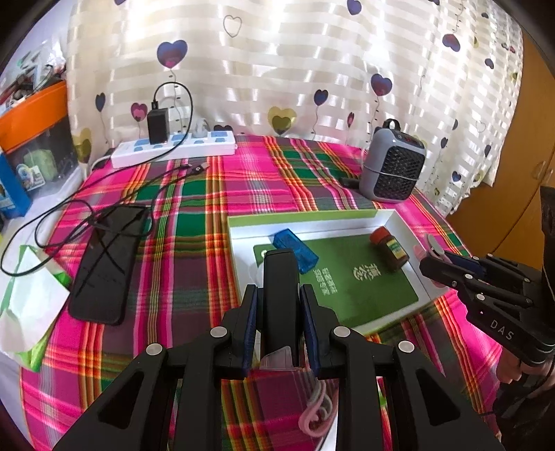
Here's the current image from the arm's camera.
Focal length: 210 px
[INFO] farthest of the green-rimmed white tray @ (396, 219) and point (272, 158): point (272, 158)
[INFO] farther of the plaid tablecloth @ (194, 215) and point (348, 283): plaid tablecloth @ (194, 215)
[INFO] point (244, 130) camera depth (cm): 46.0
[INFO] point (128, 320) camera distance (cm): 15.3
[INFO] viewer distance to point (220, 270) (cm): 21.0
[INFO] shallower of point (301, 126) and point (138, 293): point (138, 293)
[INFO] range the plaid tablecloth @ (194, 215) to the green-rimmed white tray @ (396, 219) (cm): 28.2
